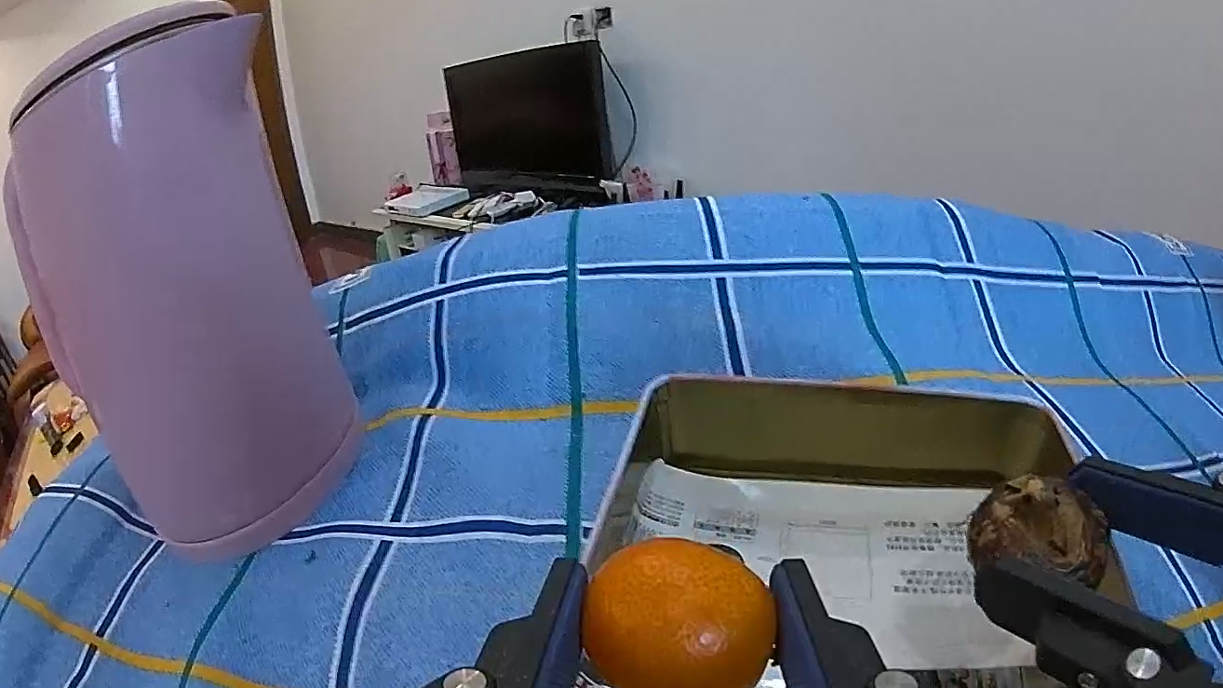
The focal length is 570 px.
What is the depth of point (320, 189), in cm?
319.1
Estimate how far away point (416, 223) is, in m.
1.95
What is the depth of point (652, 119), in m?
1.54
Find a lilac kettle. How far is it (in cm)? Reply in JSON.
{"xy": [262, 447], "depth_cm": 19.5}
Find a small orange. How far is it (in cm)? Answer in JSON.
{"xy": [676, 620], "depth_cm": 9.9}
